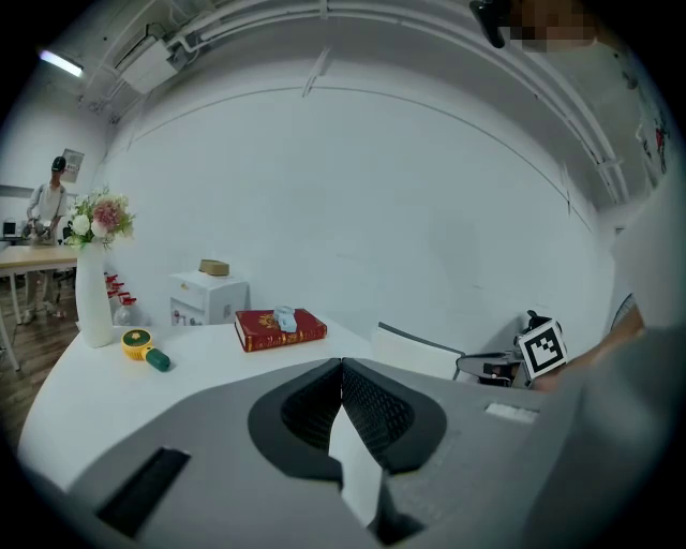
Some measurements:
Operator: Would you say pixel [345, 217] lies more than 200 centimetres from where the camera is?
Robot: nope
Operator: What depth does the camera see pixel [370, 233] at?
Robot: Maybe 78.4 centimetres.
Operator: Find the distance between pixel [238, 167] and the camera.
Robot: Around 78.0 centimetres.
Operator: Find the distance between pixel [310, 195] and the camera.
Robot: 78.0 centimetres or so.
